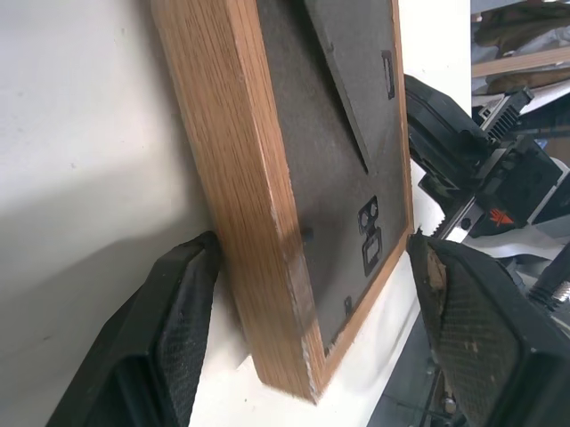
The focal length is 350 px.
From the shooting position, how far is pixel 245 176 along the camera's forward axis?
0.277 feet

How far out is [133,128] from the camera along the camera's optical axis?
83 millimetres

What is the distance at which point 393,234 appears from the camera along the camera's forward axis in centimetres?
16.5

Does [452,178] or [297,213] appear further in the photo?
[452,178]

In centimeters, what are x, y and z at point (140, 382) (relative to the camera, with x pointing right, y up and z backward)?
(-2.5, -2.9, -6.1)

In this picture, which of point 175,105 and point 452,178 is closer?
point 175,105

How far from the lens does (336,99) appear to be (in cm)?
10.9

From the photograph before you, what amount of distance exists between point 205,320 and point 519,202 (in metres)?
0.16

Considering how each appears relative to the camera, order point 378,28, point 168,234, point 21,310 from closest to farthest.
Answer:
point 21,310
point 168,234
point 378,28

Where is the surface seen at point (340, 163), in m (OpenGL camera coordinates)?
(0.018, 0.017, -0.114)

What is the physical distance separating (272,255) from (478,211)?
0.14 metres

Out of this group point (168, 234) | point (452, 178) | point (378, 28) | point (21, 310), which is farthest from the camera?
point (452, 178)

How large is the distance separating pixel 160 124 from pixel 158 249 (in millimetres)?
32

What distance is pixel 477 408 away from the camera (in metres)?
0.07

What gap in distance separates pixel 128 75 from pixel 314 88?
4.8cm

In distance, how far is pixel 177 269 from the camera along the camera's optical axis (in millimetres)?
78

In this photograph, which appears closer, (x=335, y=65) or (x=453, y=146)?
(x=335, y=65)

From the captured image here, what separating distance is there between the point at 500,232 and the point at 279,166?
153mm

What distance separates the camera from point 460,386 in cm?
7.6

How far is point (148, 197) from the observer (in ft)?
0.28

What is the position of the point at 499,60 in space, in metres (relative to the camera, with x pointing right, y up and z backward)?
(0.623, 0.449, -1.004)

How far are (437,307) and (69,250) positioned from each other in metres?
0.09

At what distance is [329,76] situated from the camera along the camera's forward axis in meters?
0.10
